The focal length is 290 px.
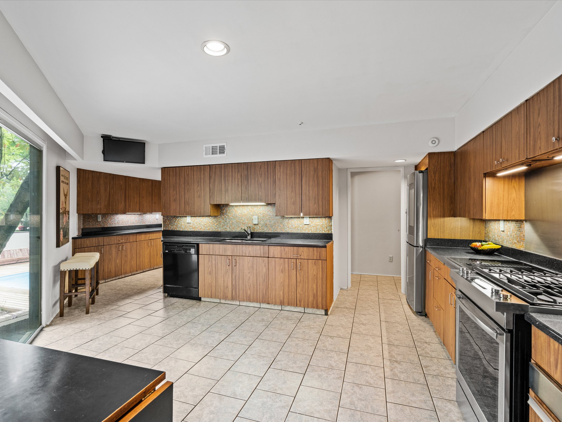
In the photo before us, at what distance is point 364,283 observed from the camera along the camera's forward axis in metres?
5.54

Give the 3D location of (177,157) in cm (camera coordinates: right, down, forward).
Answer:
(-180, -93, 495)

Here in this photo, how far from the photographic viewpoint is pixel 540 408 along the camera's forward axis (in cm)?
124

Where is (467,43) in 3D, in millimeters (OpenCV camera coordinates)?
(1335, -1199, 2078)

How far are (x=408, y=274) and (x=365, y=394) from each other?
7.80 feet

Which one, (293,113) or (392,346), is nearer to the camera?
(392,346)

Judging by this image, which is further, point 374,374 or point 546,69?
point 374,374

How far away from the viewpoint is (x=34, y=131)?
308 cm

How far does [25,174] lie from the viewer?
2944mm

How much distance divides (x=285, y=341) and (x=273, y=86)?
8.64 feet

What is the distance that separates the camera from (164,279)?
4682 mm

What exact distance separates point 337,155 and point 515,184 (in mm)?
2070

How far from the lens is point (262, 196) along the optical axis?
4546 mm

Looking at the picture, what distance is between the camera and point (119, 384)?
86 cm

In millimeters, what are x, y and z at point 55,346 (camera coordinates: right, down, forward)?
(-2330, 1398, 2933)

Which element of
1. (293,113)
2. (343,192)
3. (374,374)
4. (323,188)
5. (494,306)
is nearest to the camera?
(494,306)

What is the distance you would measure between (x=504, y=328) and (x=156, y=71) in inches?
118

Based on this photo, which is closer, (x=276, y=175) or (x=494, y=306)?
(x=494, y=306)

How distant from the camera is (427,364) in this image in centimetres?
263

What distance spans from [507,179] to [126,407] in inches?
132

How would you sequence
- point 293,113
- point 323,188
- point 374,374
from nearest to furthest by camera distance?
1. point 374,374
2. point 293,113
3. point 323,188

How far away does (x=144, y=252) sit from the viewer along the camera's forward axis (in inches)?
260

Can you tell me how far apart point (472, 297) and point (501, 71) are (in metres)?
1.87
